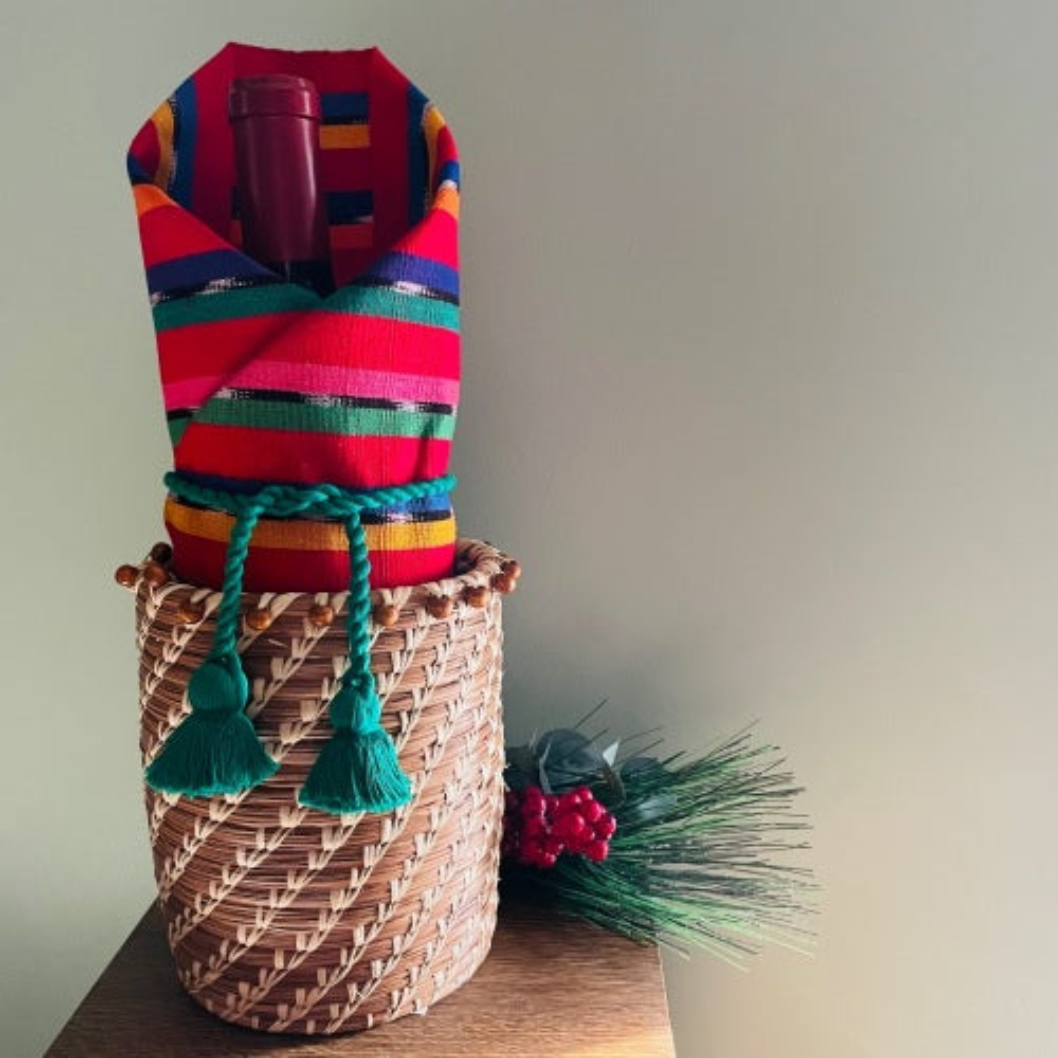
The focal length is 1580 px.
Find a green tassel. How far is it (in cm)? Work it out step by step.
Pixel: (212, 737)
Endpoints: (197, 796), (235, 657)
Size in pixels = √((235 − 197)² + (796 − 657)²) = 144 px
Physical size ≈ 4.5 cm
Distance = focal length × physical size / size in pixels = 1580 × 4.5 / 144 = 49.4 cm
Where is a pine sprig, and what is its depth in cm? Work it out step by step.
Pixel: (690, 853)
Endpoints: (504, 864), (807, 847)
Size in pixels = √((807 − 504)² + (864 − 847)²) = 303 px
Physical size ≈ 12.0 cm
Distance = focal length × physical size / size in pixels = 1580 × 12.0 / 303 = 62.6 cm
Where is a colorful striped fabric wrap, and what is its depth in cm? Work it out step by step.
Pixel: (299, 341)
Endpoints: (290, 53), (320, 587)
Size in pixels = √((320 − 290)² + (587 − 53)²) = 535 px
Physical size ≈ 16.9 cm
Distance = focal length × physical size / size in pixels = 1580 × 16.9 / 535 = 49.9 cm
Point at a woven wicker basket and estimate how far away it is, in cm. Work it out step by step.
Pixel: (312, 868)
Endpoints: (303, 1029), (375, 593)
Size in pixels = √((375 − 303)² + (1029 − 593)²) = 442 px
Physical size ≈ 14.4 cm
Distance = focal length × physical size / size in pixels = 1580 × 14.4 / 442 = 51.5 cm
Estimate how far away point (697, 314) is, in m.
0.646
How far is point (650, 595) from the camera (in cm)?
67.0
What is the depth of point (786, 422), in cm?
65.2
